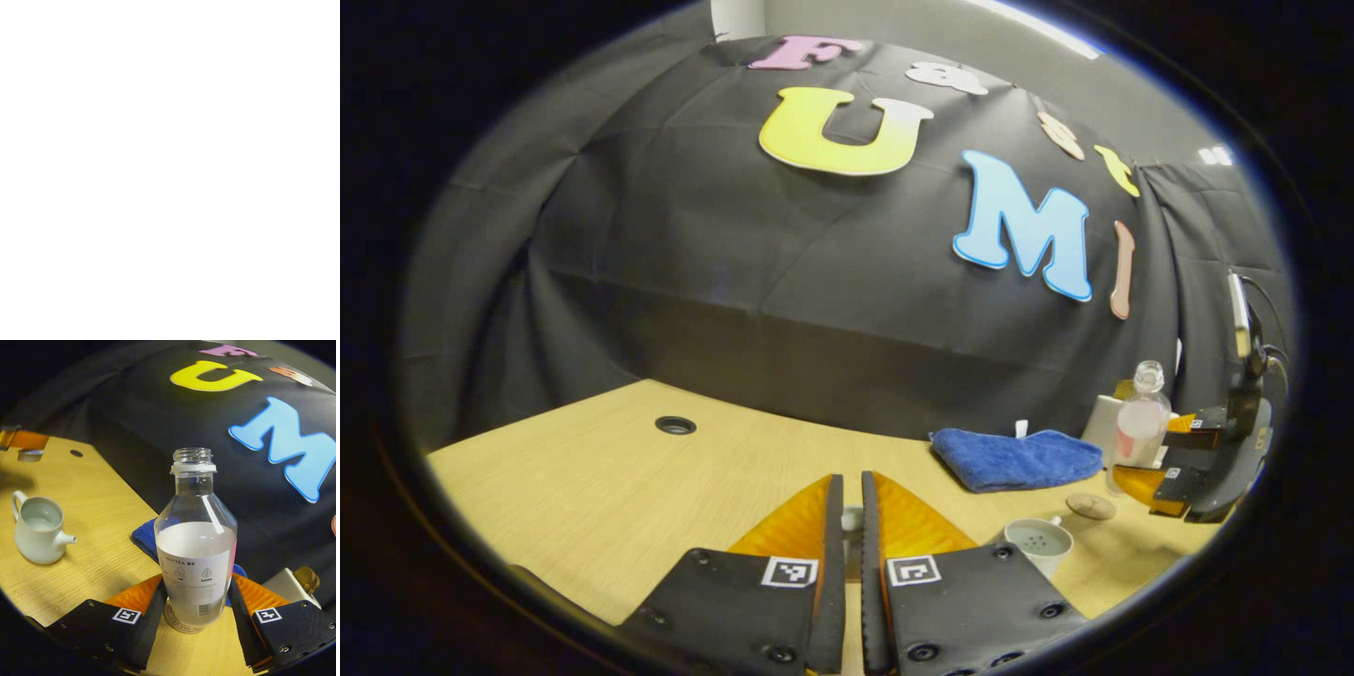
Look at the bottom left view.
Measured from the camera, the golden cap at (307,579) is 191 millimeters away.
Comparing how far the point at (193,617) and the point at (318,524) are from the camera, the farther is the point at (318,524).
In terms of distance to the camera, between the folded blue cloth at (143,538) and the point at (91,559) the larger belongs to the folded blue cloth at (143,538).
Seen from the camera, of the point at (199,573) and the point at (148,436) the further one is the point at (148,436).
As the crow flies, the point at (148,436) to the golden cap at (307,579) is 639 millimeters.
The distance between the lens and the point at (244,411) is 315 millimeters.
